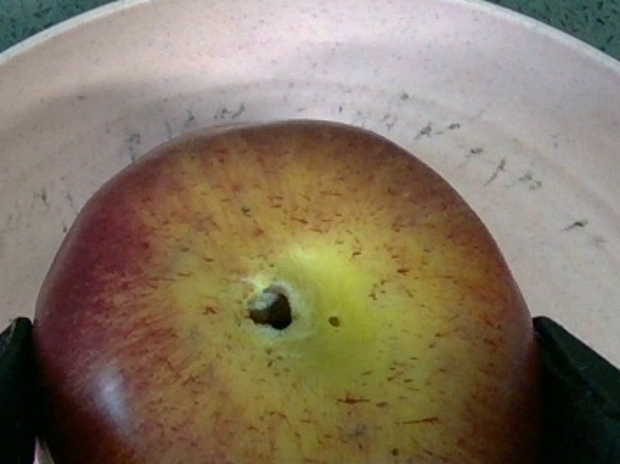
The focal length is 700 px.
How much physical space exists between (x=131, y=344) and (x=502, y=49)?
0.115 meters

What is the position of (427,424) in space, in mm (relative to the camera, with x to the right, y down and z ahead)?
(13, 22, 82)

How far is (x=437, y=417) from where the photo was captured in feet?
0.272

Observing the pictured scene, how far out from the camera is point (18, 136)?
140 millimetres

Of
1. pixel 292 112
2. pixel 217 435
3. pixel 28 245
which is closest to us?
pixel 217 435

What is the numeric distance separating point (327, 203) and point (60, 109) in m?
0.080

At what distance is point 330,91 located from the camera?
0.165 meters

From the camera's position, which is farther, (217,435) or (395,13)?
(395,13)

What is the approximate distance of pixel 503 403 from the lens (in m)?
0.088

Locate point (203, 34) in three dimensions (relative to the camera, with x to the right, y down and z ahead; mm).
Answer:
(-24, -44, 152)

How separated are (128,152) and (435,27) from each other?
7.4 centimetres

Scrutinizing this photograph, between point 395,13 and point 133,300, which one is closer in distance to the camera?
point 133,300

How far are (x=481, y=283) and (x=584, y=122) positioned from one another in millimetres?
88

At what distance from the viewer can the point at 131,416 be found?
79 millimetres

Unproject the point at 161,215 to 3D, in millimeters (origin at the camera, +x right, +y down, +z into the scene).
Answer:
(-19, -2, 88)

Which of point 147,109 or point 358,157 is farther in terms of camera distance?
point 147,109

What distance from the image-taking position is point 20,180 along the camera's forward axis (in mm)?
142

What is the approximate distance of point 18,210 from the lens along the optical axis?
5.61 inches

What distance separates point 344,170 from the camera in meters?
0.094

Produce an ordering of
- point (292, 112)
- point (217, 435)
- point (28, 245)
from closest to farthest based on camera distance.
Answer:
point (217, 435)
point (28, 245)
point (292, 112)

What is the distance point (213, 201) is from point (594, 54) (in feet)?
0.351

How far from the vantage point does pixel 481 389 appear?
87 mm

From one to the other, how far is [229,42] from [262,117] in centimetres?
1.9
